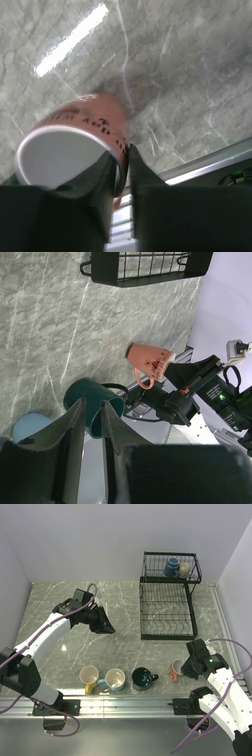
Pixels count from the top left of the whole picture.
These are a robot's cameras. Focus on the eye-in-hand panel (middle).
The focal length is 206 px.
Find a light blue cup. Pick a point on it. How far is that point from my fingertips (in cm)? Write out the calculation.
Where the fingertips would meet: at (93, 403), depth ≈ 14.9 cm
Light blue cup: at (31, 425), depth ≈ 32.1 cm
Ahead = object depth - fingertip depth = 32.1 - 14.9 = 17.2 cm
Right of the fingertips ≈ -10.4 cm
Down from the fingertips ≈ 5.5 cm
Straight-line distance = √(ahead² + right² + down²) = √(17.2² + (-10.4)² + 5.5²) = 20.8 cm
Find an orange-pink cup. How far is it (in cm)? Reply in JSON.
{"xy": [149, 360], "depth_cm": 43.2}
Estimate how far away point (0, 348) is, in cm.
26.7
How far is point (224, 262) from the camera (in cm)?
58.4
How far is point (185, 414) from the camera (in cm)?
49.8
